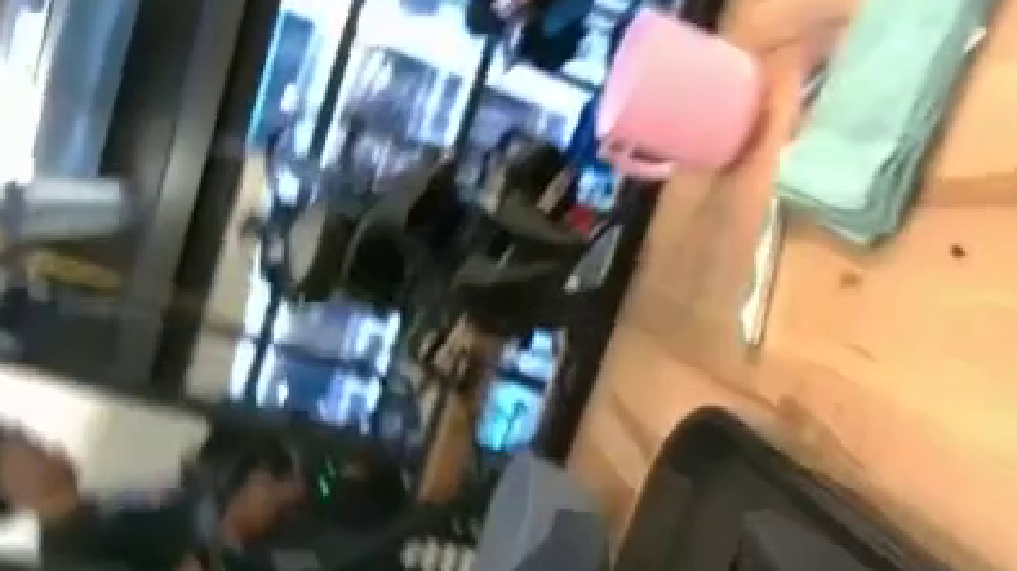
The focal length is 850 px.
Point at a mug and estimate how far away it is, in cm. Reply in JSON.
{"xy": [680, 104], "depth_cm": 53.8}
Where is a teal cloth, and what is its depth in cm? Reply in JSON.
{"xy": [853, 158], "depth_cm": 38.1}
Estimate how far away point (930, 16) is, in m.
0.356
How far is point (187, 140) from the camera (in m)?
4.416
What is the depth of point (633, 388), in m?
0.640
